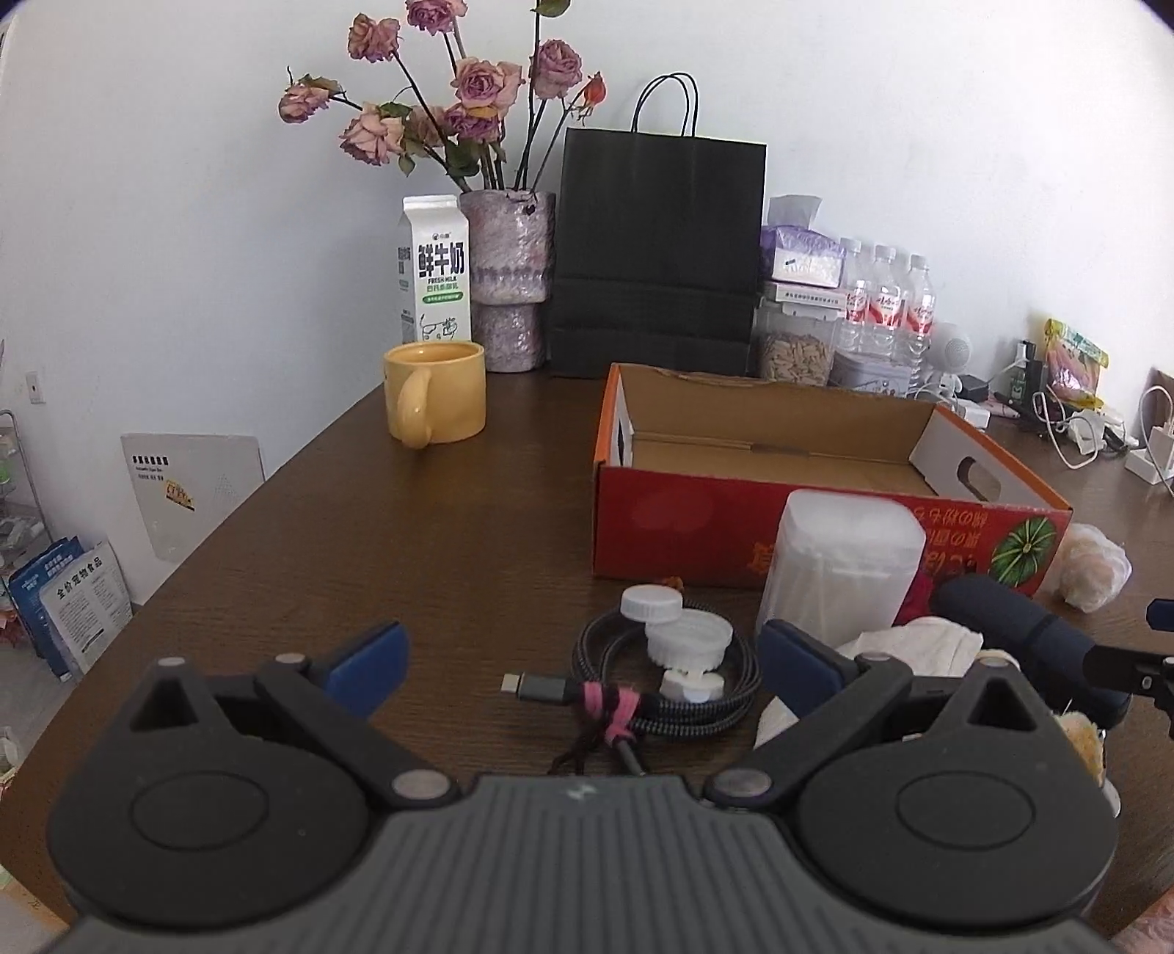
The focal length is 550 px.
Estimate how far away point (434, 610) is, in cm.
28.3
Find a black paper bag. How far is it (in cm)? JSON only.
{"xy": [658, 216], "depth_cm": 61.1}
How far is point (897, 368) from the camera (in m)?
0.652
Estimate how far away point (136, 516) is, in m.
0.984
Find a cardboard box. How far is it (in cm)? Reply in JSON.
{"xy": [698, 459], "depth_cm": 47.4}
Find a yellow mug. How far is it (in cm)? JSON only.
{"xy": [434, 382], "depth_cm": 45.1}
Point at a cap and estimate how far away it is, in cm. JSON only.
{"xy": [646, 604], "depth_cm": 24.9}
